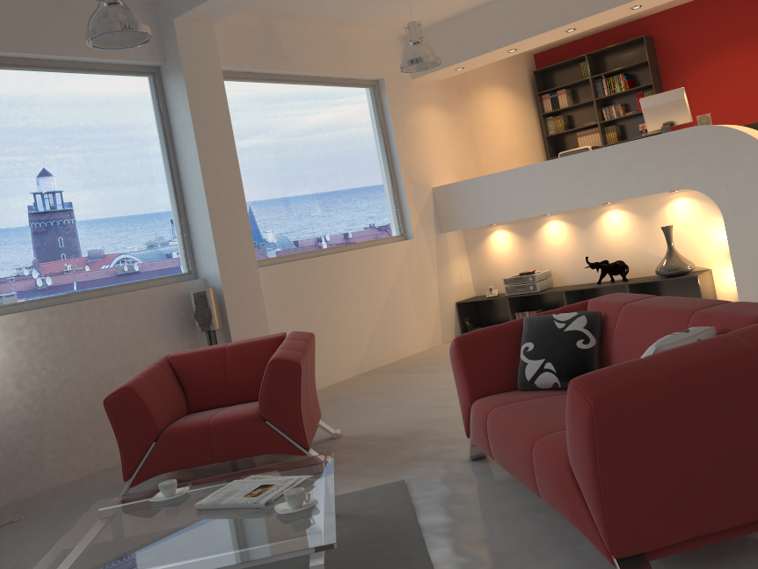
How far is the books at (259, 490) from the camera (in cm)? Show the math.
Edge pixels: (195, 508), (309, 476)
True size: about 48.0 cm
Size in pixels = sqrt((309 - 195)^2 + (508 - 476)^2) = 118 px
Focal length: about 780 px
Depth = focal length * true size / size in pixels = 780 * 48.0 / 118 = 317.3 cm
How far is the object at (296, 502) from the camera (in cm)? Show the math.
Edge pixels: (274, 509), (314, 498)
True size: about 15.7 cm
Size in pixels = sqrt((314 - 274)^2 + (509 - 498)^2) = 41 px
Depth = focal length * true size / size in pixels = 780 * 15.7 / 41 = 298.7 cm
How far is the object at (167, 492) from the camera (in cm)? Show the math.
Edge pixels: (150, 498), (187, 491)
True size: about 16.3 cm
Size in pixels = sqrt((187 - 150)^2 + (498 - 491)^2) = 38 px
Depth = focal length * true size / size in pixels = 780 * 16.3 / 38 = 334.6 cm
